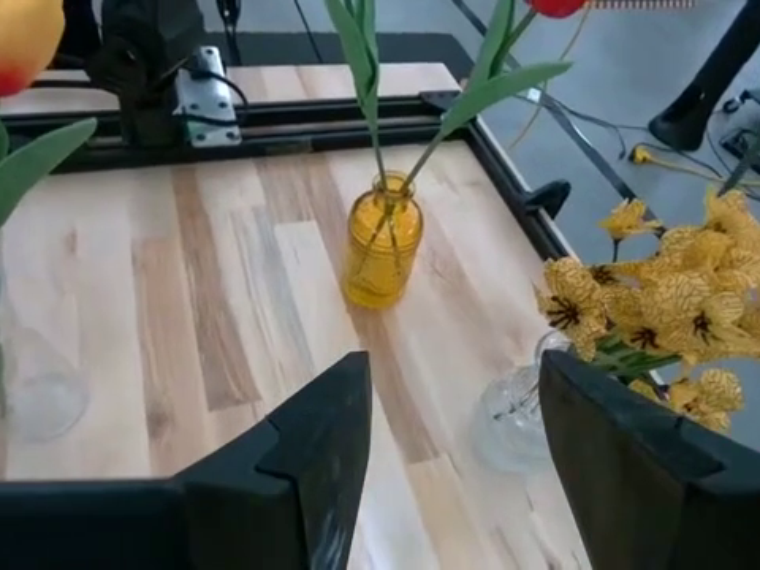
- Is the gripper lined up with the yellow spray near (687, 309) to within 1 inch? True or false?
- false
